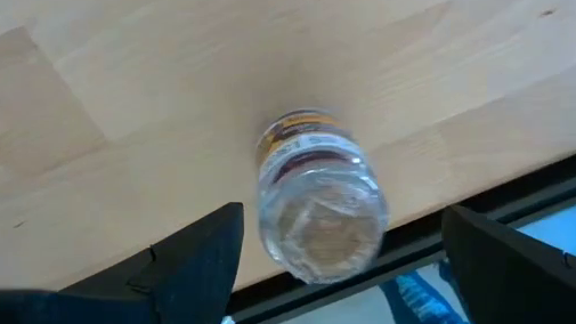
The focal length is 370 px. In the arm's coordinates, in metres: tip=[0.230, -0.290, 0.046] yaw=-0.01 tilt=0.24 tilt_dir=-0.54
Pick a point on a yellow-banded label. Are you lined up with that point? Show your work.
Yellow-banded label: pixel (302, 121)
Where the gripper would land: (342, 219)
Error right in the picture: about -0.004 m
Error up in the picture: about 0.018 m
Picture right, in the arm's axes = (cos(yaw), sin(yaw)) = (cos(-0.01), sin(-0.01)) = (1.000, -0.010)
Picture up, in the arm's axes = (-sin(yaw), cos(yaw)) = (0.010, 1.000)
Move = error right * picture right + error up * picture up = -0.004 * (1.000, -0.010) + 0.018 * (0.010, 1.000) = (-0.004, 0.018) m
New position = tip + move = (0.230, -0.290) + (-0.004, 0.018) = (0.226, -0.272) m
Length of the move = sqrt((-0.004)^2 + 0.018^2) = 0.018 m
Lined up (within 0.02 m)? 0.018 < 0.02, so yes
